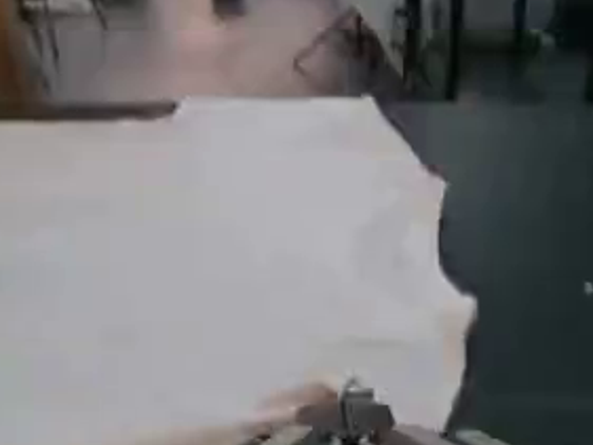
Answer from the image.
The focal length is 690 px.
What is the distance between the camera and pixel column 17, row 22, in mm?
1216mm
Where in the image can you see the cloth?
column 11, row 273
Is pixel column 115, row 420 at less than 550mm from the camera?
Yes
